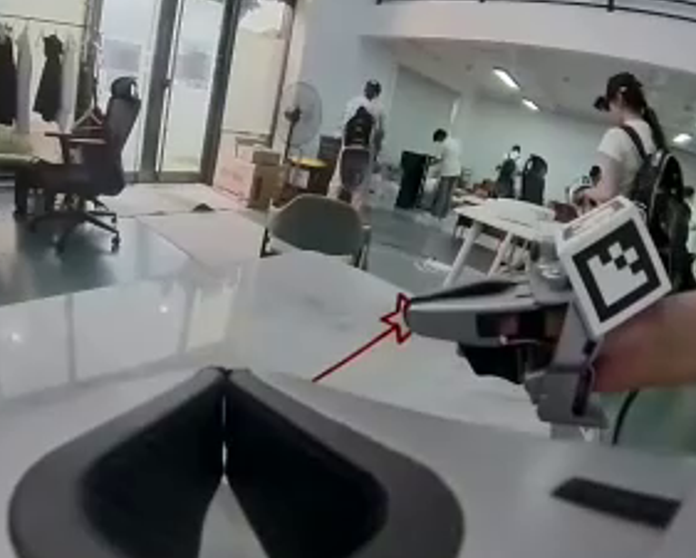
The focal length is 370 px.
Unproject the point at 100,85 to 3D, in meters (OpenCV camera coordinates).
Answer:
(-2.221, -1.758, 2.621)

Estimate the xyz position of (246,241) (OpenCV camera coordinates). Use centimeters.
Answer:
(-79.2, -28.2, 291.6)

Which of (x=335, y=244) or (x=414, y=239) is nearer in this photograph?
(x=335, y=244)

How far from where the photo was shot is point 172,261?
7.401 ft

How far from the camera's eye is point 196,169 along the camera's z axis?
4.00 metres

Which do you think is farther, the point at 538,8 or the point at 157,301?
the point at 538,8

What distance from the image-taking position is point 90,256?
1955 millimetres

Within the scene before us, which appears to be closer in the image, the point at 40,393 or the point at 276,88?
the point at 40,393

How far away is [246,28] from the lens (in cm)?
364.3

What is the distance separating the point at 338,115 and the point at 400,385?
199.13 inches

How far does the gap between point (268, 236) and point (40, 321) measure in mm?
1390

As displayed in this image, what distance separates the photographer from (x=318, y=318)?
0.72 m

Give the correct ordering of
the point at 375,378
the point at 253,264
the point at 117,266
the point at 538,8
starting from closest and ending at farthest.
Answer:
the point at 375,378, the point at 253,264, the point at 117,266, the point at 538,8

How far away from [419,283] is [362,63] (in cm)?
360.2

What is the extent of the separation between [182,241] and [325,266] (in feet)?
6.55

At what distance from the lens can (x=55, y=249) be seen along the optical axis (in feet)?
6.17

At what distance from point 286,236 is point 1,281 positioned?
59.97 inches

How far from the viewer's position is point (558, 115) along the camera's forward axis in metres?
5.38

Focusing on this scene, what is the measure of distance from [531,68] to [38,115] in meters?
5.65

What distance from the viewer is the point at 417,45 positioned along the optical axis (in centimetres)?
486.7

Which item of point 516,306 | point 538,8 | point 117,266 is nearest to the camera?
point 516,306

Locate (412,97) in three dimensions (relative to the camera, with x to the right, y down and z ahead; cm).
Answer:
(117.7, -286.4, 585.8)

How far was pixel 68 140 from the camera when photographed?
1834 mm
